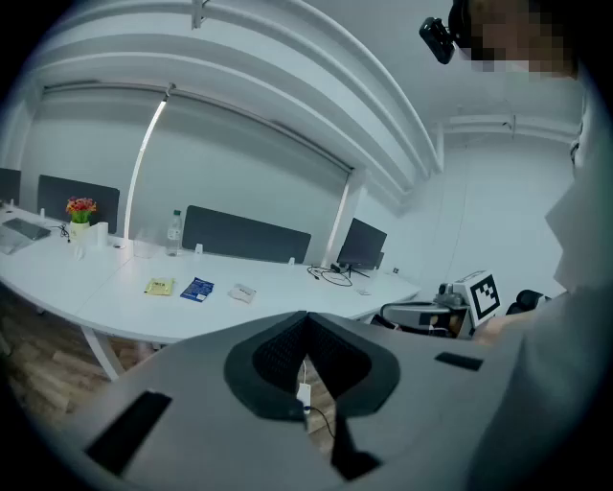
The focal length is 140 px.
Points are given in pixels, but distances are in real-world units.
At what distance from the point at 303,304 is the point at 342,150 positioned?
1276mm

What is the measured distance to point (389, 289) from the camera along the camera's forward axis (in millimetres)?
1129

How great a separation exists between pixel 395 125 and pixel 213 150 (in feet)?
4.45

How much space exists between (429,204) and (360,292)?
1.75m

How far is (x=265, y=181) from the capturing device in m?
1.05

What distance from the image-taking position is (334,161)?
1.30m

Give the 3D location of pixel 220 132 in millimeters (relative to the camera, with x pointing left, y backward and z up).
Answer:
(595, -784, 770)

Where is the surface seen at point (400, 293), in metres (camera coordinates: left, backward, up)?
(-0.811, -1.076, -0.438)

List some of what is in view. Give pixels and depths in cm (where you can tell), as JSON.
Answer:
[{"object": "long white table", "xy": [95, 299]}, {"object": "water bottle", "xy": [173, 234]}, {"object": "yellow packet", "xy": [160, 285]}, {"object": "pale wrapper", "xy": [242, 292], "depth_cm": 49.9}, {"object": "blue packet", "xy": [197, 289], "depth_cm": 41.2}]

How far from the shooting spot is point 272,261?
950 millimetres

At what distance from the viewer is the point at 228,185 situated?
3.018 feet

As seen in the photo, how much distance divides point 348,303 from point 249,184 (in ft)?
3.35

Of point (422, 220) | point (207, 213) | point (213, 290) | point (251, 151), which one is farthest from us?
point (422, 220)

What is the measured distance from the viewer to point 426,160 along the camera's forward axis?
1.45 metres

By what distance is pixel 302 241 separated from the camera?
103.3 cm

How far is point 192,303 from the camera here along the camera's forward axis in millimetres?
351

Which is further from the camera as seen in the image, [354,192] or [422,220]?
[422,220]
